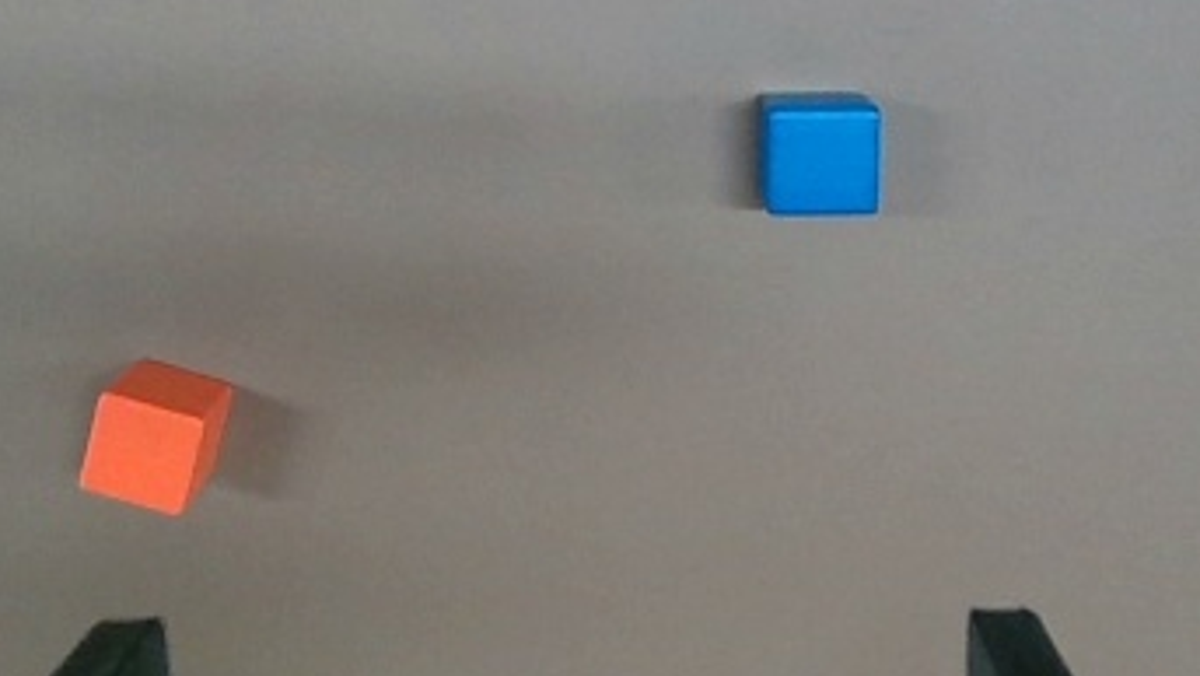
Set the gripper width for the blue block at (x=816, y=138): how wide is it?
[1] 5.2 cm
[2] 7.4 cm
[1]
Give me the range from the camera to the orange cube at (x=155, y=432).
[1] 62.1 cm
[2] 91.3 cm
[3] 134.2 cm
[1]
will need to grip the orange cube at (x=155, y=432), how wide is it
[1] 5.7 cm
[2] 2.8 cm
[1]
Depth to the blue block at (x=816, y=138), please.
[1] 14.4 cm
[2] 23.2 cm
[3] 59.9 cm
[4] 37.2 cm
[3]
